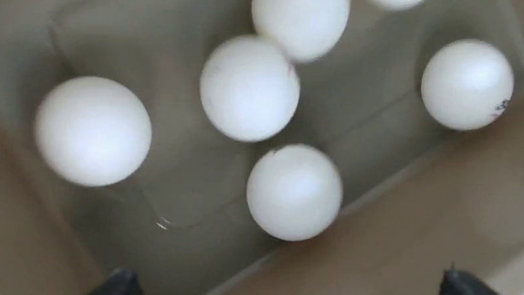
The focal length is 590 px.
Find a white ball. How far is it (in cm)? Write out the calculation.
Position in the image: (93, 122)
Edges: (35, 131), (151, 131)
Size in the image = 151 - 35 = 116 px
True size: about 4.0 cm
Depth = focal length * true size / size in the image = 590 * 4.0 / 116 = 20.3 cm
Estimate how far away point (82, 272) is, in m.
0.233
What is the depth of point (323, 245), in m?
0.266
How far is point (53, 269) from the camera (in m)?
0.205
